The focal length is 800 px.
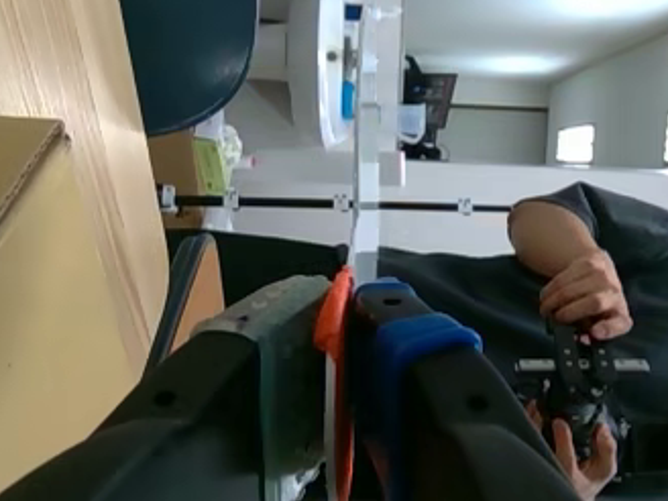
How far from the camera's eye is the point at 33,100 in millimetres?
406

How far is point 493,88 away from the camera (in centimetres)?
286.9

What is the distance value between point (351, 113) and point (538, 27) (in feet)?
2.455

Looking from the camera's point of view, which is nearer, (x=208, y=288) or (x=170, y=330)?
(x=170, y=330)

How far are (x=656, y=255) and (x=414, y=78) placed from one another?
1.893 meters

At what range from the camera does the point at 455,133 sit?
2.894m

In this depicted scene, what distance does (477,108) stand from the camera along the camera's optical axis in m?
2.887

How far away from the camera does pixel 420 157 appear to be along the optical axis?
2.805 meters

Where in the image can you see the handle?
(337, 416)

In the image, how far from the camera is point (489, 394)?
0.296 ft

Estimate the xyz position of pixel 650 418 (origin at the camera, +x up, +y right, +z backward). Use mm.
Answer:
(-219, 413, -995)

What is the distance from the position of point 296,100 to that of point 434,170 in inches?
24.49

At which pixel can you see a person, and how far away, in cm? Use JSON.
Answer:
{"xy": [654, 314], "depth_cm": 101.5}

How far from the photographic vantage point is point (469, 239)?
2.656 meters

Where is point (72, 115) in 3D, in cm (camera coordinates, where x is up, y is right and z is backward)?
(7.3, -14.1, -45.5)

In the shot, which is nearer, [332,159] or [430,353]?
[430,353]

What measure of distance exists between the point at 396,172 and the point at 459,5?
2.471 feet

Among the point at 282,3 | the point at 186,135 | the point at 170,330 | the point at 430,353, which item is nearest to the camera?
the point at 430,353

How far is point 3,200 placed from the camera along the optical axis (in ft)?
0.541
